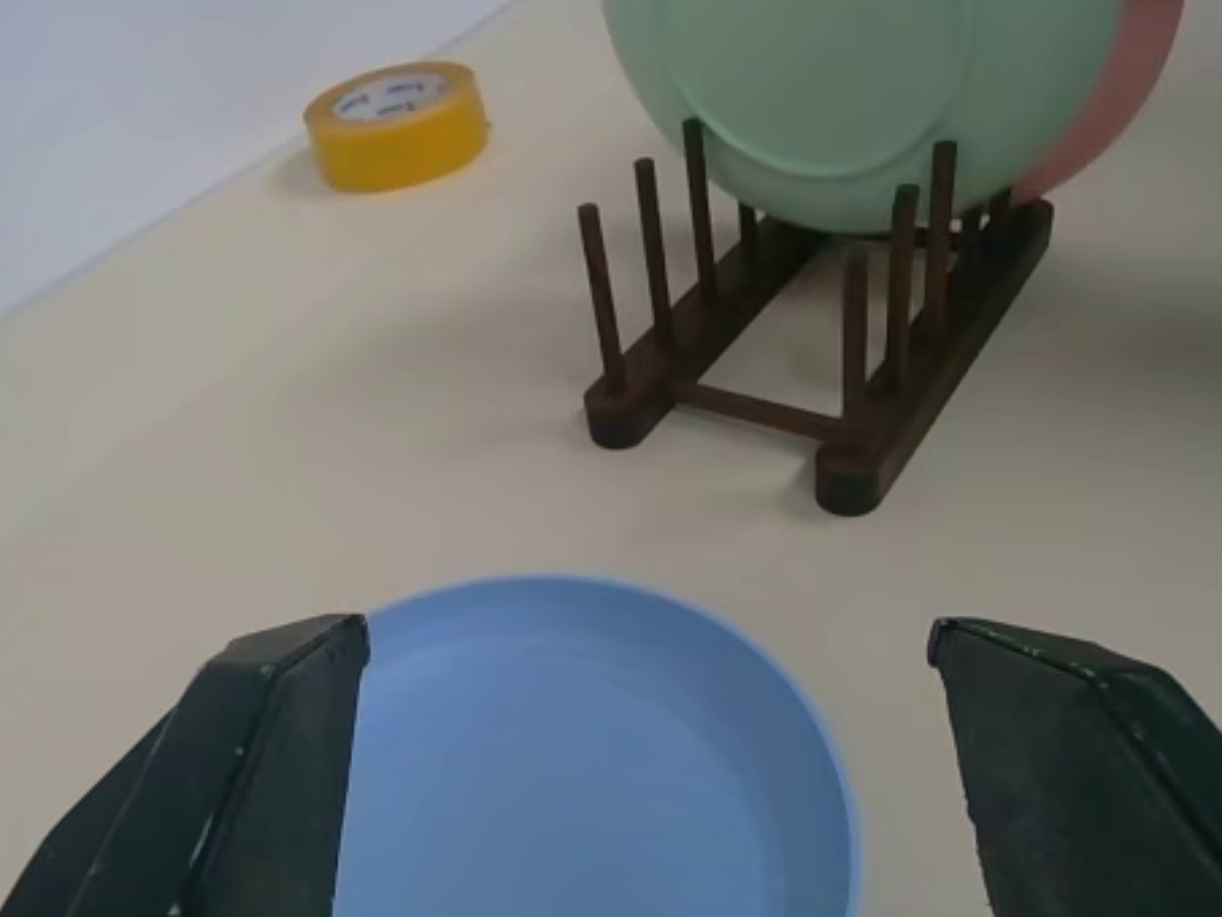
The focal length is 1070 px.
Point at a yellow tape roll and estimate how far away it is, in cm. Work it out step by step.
Position in the image: (396, 128)
Edges: (318, 154), (479, 100)
Apparent size = √((479 - 318)² + (154 - 100)²) = 170 px
Physical size ≈ 10.0 cm
Depth = focal length × physical size / apparent size = 1070 × 10.0 / 170 = 62.9 cm
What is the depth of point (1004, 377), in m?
0.399
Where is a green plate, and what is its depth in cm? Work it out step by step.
Position in the image: (834, 39)
Edges: (625, 68), (1101, 68)
Apparent size = 1101 - 625 = 476 px
Physical size ≈ 16.6 cm
Depth = focal length × physical size / apparent size = 1070 × 16.6 / 476 = 37.3 cm
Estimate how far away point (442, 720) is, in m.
0.316
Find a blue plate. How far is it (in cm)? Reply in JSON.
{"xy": [601, 850], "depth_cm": 27.6}
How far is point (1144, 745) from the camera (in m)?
0.072
